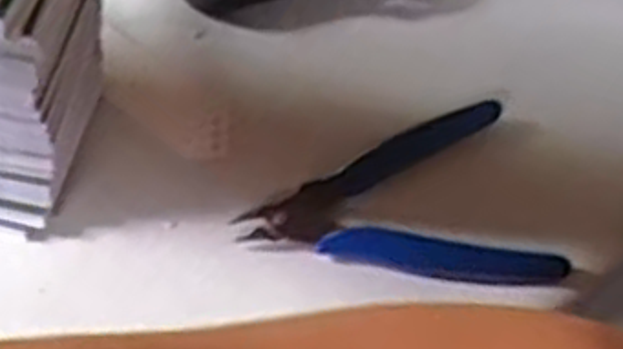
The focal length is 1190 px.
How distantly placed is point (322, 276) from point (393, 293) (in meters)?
0.03

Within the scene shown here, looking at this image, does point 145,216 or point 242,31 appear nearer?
point 145,216

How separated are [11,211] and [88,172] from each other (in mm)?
35

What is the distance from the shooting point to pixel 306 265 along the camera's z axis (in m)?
0.45

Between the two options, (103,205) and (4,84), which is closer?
(4,84)

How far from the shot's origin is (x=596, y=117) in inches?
20.39

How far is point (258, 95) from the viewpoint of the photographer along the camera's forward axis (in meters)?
0.50

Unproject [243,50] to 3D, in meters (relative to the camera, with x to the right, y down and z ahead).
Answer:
(-0.029, -0.053, 0.505)

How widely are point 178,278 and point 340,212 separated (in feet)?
0.22

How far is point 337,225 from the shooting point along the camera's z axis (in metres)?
0.45

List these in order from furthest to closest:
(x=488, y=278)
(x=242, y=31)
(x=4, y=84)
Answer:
1. (x=242, y=31)
2. (x=488, y=278)
3. (x=4, y=84)

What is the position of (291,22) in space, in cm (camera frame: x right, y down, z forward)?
(-0.9, -6.6, 51.8)

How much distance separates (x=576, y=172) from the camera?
490 millimetres

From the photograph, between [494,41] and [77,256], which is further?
[494,41]

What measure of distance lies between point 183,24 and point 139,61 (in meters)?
0.03

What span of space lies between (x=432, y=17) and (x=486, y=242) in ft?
0.39

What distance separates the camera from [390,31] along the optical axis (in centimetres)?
52.4

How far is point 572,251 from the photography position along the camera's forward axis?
0.46 m

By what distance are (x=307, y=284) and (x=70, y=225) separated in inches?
3.65

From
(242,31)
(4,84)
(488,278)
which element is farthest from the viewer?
(242,31)

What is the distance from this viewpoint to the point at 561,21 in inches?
21.49

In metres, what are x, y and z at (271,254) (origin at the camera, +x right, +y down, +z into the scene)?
(-0.015, 0.030, 0.445)

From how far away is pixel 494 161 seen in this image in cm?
48.3
